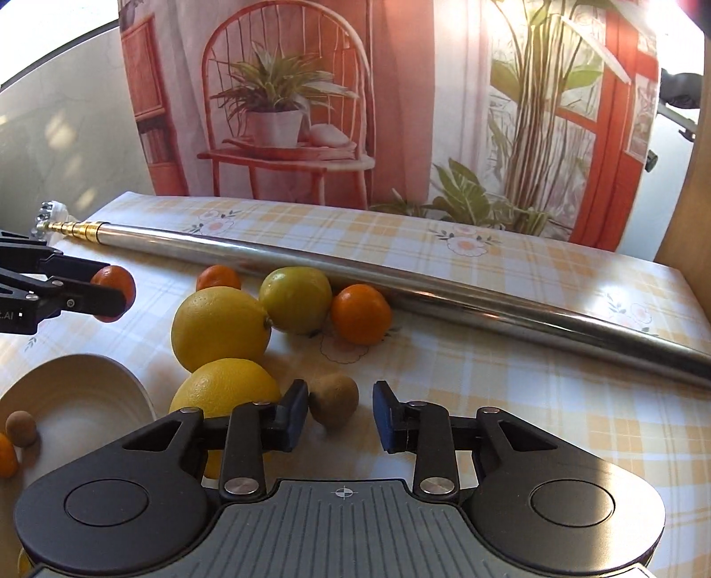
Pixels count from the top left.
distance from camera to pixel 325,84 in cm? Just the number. 50.9
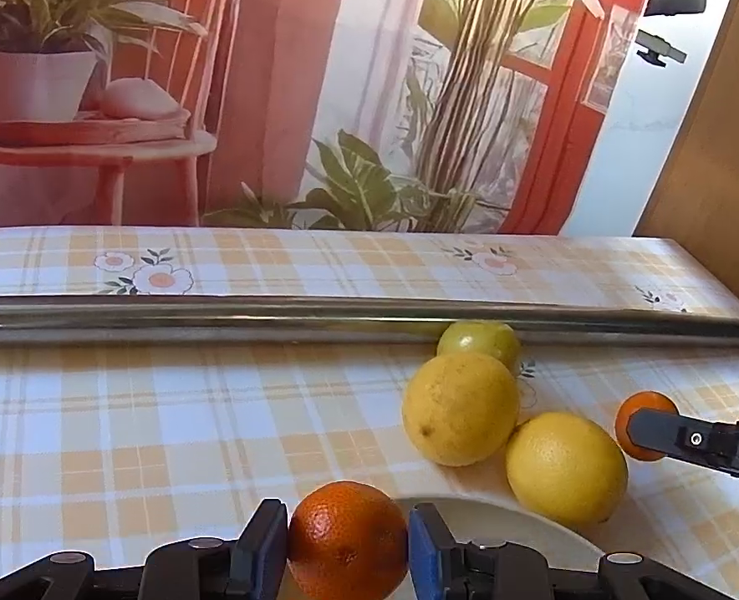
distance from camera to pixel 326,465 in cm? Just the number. 28.7
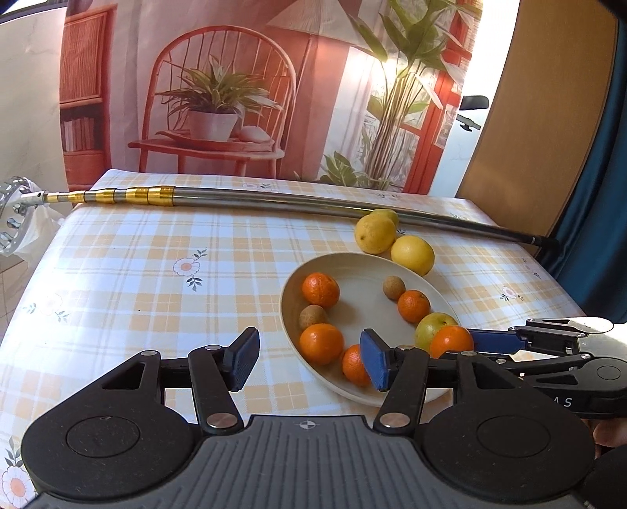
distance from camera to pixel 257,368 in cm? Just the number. 23.6
